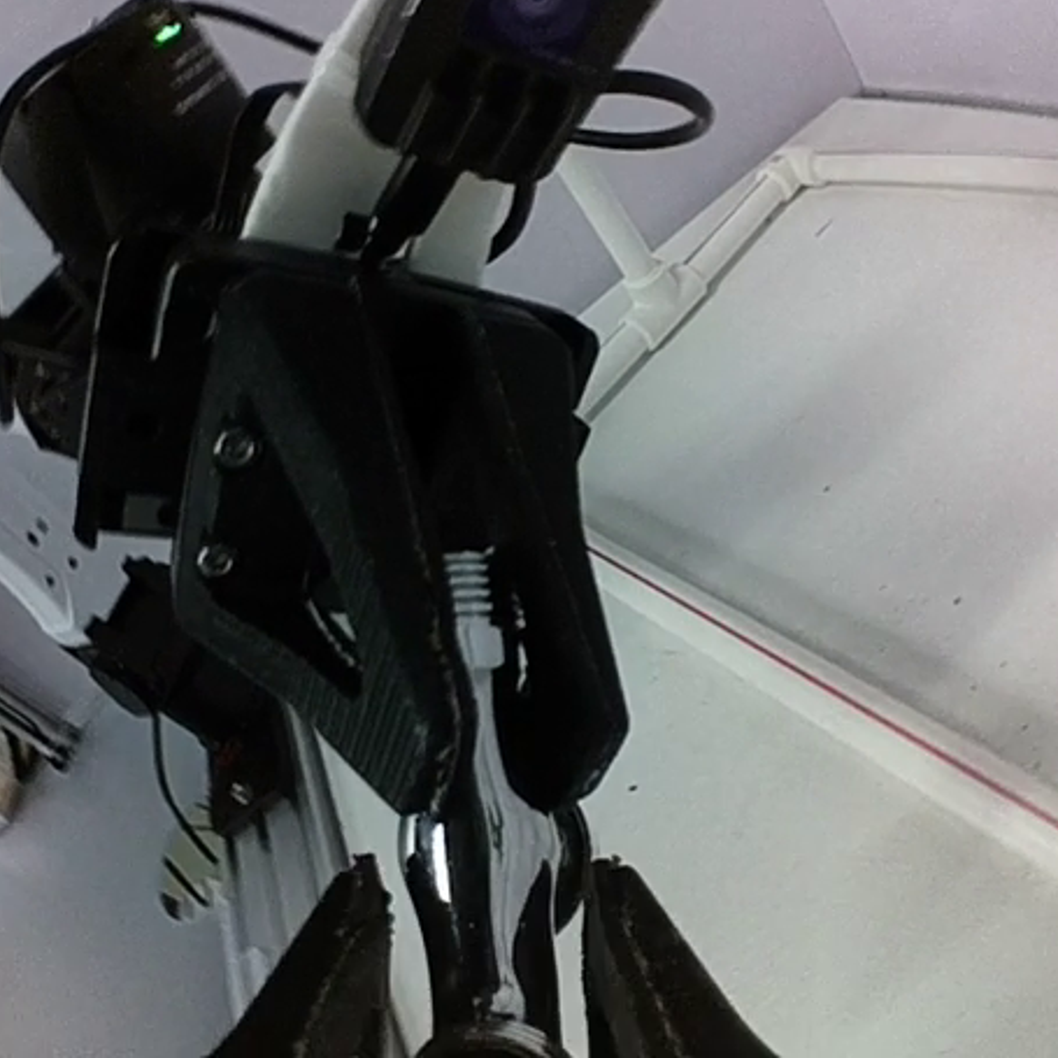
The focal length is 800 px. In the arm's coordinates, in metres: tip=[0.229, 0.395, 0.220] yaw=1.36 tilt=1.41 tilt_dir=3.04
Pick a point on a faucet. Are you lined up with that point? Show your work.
Faucet: at (494, 815)
Where the gripper would land, going straight down: (498, 902)
Offset right in the image ≈ 0.008 m
Offset up in the image ≈ 0.005 m
Image right, in the arm's axes = (cos(yaw), sin(yaw)) = (cos(1.36), sin(1.36)) = (0.209, 0.978)
Image up, in the arm's axes = (-sin(yaw), cos(yaw)) = (-0.978, 0.209)
Move = offset right × image right + offset up × image up = 0.008 × (0.209, 0.978) + 0.005 × (-0.978, 0.209) = (-0.003, 0.009) m
Target = tip + move = (0.229, 0.395) + (-0.003, 0.009) = (0.226, 0.404) m
Distance to move = √((-0.003)² + 0.009²) = 0.009 m
Lined up (within 0.02 m)? 0.009 < 0.02, so yes
